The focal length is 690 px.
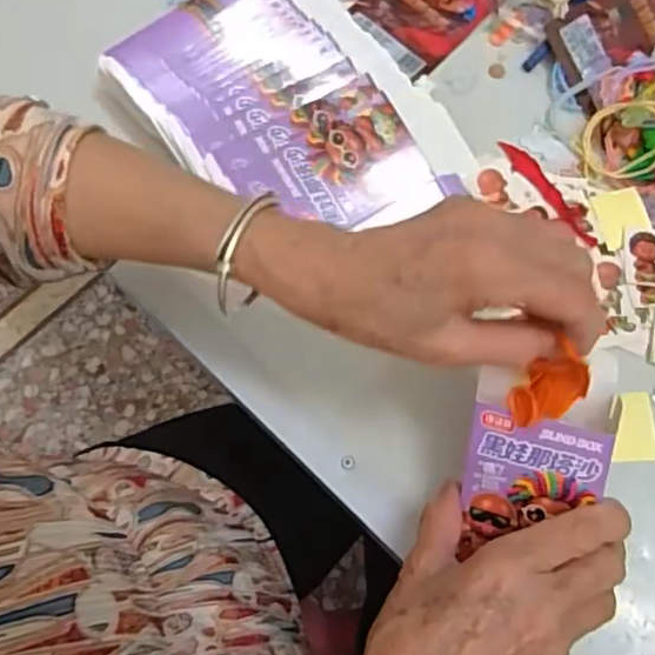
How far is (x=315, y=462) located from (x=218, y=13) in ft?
0.97

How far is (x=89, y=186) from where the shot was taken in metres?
0.32

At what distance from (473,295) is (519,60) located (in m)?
0.29

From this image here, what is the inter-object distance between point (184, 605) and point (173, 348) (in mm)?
776

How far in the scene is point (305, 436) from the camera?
398mm

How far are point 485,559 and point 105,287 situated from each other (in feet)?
3.38

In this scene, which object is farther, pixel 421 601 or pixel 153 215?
pixel 153 215

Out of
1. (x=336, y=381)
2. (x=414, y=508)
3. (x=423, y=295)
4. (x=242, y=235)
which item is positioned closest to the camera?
(x=423, y=295)

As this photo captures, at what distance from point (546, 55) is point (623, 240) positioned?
15.0cm

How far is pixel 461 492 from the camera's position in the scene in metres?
0.33

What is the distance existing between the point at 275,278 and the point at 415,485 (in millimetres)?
154

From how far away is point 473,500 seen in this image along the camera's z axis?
32.7 centimetres

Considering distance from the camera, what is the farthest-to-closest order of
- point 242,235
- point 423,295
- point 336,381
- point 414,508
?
point 336,381
point 414,508
point 242,235
point 423,295

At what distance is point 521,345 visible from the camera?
29.0 cm

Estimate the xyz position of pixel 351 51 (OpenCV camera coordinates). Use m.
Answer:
(0.018, -0.177, 0.452)

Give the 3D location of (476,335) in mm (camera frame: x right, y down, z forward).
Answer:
(64, 4, 284)

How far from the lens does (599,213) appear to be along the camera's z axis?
1.398ft

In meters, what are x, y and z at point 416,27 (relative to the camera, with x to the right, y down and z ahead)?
(0.068, -0.214, 0.500)

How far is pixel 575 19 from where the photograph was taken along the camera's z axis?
18.06 inches

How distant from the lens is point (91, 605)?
295 millimetres

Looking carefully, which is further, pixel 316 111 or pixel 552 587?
pixel 316 111

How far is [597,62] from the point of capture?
0.45 m

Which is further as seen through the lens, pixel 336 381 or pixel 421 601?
pixel 336 381
